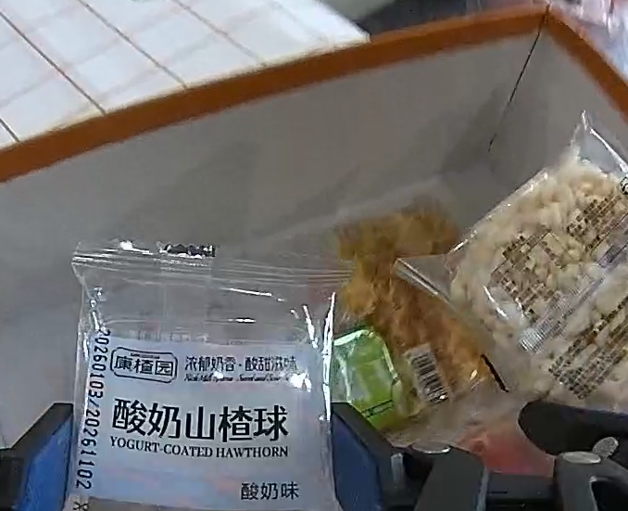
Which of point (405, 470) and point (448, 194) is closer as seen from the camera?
point (405, 470)

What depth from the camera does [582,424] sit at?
16.5 centimetres

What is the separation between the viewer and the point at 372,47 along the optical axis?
263mm

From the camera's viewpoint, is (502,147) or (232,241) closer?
(232,241)

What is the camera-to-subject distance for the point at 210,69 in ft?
1.316

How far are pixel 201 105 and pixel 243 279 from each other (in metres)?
0.103

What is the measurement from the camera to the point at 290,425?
0.140 m

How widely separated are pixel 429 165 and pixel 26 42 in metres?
0.261

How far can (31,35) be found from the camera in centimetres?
40.1

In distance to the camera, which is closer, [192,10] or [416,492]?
[416,492]

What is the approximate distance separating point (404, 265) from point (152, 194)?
0.348 feet

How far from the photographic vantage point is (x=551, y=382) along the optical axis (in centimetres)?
18.6

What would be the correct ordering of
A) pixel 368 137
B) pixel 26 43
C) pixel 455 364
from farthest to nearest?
pixel 26 43, pixel 368 137, pixel 455 364

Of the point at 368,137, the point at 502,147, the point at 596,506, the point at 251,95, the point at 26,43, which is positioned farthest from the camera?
the point at 26,43

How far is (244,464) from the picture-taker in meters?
0.133

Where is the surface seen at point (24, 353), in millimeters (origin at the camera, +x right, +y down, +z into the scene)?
(-129, 45, 288)

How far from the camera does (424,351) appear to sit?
0.276m

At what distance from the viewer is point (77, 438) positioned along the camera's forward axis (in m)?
0.127

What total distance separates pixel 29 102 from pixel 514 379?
310 millimetres

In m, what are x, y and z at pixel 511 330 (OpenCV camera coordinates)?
(0.057, 0.021, 0.190)

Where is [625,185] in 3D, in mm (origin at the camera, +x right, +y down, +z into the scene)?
(100, -22, 204)

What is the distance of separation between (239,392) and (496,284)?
0.088 m

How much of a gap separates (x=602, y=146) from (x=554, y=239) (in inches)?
1.73
